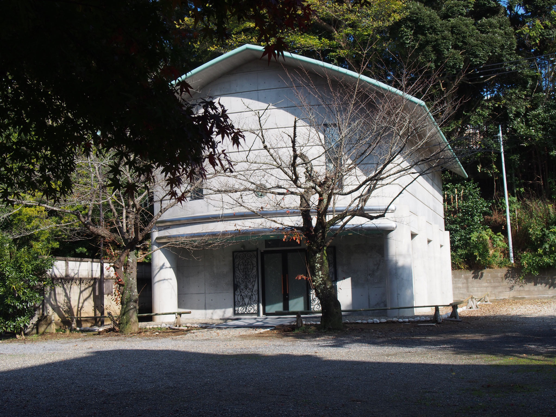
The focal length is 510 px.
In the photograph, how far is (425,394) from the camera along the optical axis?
18.9 feet

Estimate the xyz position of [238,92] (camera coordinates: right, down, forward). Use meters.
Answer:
(-1.30, -3.83, 16.86)

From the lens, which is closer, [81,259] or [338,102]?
[338,102]

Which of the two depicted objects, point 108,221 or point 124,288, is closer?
point 124,288

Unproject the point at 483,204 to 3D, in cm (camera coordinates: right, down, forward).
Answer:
(1024, -20, 2545)

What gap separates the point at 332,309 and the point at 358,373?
545 centimetres

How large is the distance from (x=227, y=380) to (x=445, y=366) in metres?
3.24

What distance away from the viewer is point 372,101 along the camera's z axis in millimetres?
15031

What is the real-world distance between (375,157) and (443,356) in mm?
7826

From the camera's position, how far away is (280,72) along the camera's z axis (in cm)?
1645

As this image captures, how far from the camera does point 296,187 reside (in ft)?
39.1

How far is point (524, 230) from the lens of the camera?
2398 cm

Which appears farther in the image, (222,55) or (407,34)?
(407,34)

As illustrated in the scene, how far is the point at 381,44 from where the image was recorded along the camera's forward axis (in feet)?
80.9

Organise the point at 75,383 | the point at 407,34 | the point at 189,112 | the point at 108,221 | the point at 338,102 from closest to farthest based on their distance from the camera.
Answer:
the point at 189,112
the point at 75,383
the point at 338,102
the point at 108,221
the point at 407,34

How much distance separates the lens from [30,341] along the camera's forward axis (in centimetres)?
1336

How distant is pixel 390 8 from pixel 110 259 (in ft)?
55.1

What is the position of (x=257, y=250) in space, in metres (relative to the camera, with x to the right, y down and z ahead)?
(-0.72, 1.49, 17.89)

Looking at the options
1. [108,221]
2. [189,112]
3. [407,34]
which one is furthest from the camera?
[407,34]

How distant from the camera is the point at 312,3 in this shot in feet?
76.2

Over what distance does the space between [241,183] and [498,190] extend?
1784 cm

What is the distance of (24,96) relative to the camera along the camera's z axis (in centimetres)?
498

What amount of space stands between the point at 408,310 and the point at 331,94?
699 cm
